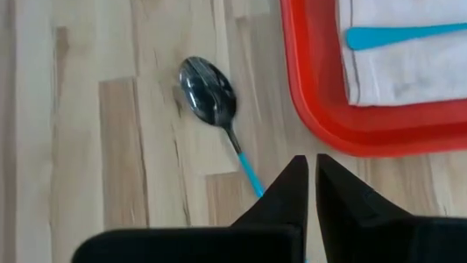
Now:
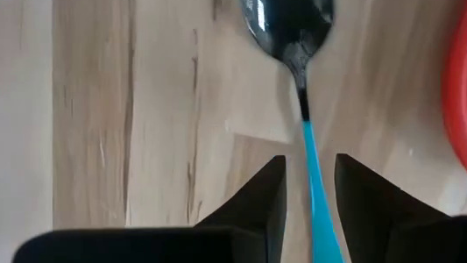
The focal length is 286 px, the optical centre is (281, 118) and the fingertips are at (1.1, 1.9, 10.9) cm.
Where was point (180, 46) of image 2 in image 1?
[166, 135]
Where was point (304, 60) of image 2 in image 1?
[229, 121]
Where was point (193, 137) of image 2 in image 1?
[182, 184]
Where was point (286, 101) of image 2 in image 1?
[227, 147]
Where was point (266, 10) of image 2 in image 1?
[196, 98]
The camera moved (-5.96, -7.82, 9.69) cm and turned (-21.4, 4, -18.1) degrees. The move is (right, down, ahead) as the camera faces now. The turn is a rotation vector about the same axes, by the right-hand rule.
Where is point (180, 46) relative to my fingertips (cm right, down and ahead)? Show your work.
Same point in image 1: (166, 135)
Lens distortion: small
Without the rotation = (166, 135) rotated by (21.4, -4, 18.1) degrees = (151, -20)
Shift in y = -20 - 46 = -66 px
Pixels from centre = -20 - 118 = -138 px
Depth = (focal length · move down - pixels from centre · move ahead) / shift = (286 · (-7.82) - (-138) · 9.69) / (-66) = (-2236.52 - (-1337.22)) / (-66) = -899.3 / (-66) = 13.6 cm
Right of the camera = (x - centre x) · depth / focal length = (180 - 281) · 13.6 / 286 = -4.8 cm
Down from the camera = (y - centre y) · depth / focal length = (46 - 118) · 13.6 / 286 = -3.4 cm
Offset = (right, down, depth) - fingertips = (-4.8, -3.4, 13.6) - (1.1, 1.9, 10.9) = (-5.9, -5.3, 2.7) cm
If I closed now, would that point be between the fingertips? no
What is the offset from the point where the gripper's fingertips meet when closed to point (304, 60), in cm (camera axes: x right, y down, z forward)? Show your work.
Same point in image 1: (229, 121)
Lens distortion: small
Without the rotation = (229, 121) rotated by (21.4, -4, 18.1) degrees = (223, -12)
Shift in x = 223 - 304 = -81 px
Pixels from centre = 223 - 281 = -58 px
Depth = (focal length · move right - pixels from centre · move ahead) / shift = (286 · (-5.96) - (-58) · 9.69) / (-81) = (-1704.56 - (-562.02)) / (-81) = -1142.54 / (-81) = 14.1 cm
Right of the camera = (x - centre x) · depth / focal length = (304 - 281) · 14.1 / 286 = 1.1 cm
Down from the camera = (y - centre y) · depth / focal length = (60 - 118) · 14.1 / 286 = -2.9 cm
Offset = (right, down, depth) - fingertips = (1.1, -2.9, 14.1) - (1.1, 1.9, 10.9) = (0.0, -4.8, 3.2) cm
If I closed now, would that point be between the fingertips? no
